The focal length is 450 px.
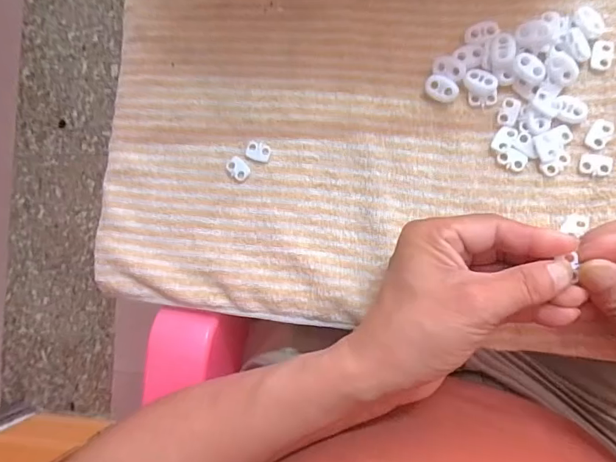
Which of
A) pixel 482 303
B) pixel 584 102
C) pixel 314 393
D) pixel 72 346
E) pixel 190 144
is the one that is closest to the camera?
pixel 482 303

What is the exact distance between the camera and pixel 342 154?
317mm

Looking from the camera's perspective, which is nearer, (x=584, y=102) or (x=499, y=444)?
(x=499, y=444)

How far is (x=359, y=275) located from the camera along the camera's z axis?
310mm

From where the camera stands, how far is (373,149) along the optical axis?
1.026 feet

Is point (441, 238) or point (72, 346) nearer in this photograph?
point (441, 238)

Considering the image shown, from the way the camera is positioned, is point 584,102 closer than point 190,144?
Yes

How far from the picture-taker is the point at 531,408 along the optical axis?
0.942 feet

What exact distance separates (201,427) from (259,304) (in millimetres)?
90

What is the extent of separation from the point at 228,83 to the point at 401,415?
26.0cm

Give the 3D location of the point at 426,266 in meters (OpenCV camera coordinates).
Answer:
(0.064, 0.019, 0.241)

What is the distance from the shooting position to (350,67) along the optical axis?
0.319 m

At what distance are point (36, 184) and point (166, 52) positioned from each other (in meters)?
0.762

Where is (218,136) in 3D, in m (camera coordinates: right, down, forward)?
(-0.066, -0.070, 0.331)

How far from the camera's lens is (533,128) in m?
0.293

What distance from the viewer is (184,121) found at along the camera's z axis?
13.35 inches

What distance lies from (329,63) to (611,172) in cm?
19.9

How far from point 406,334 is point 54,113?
3.232 feet

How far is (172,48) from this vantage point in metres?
0.343

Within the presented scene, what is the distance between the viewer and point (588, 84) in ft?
0.967

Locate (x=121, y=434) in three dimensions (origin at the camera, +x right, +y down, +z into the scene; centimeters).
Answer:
(-11.8, 12.8, 28.3)

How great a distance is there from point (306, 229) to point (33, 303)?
2.749 feet

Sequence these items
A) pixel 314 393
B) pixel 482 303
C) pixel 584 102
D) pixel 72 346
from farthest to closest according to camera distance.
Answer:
pixel 72 346 → pixel 584 102 → pixel 314 393 → pixel 482 303
